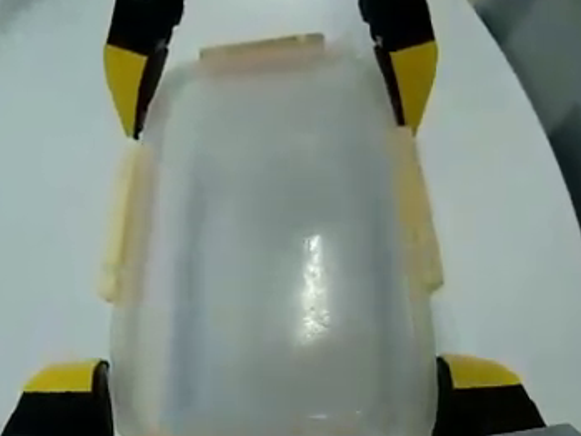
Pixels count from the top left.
### How far away does the point at [333, 187] sit from the point where this was shot, in m?
0.189

### Say the depth of the point at [317, 225]. Measure in m.
0.180

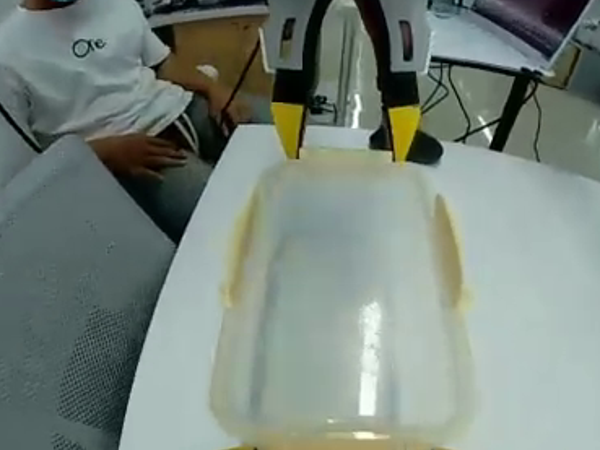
### How far away does the point at [256, 31] sit from the point where this was shot, in m?
1.567

### Say the depth of the point at [119, 213]. Measure in m.
0.298

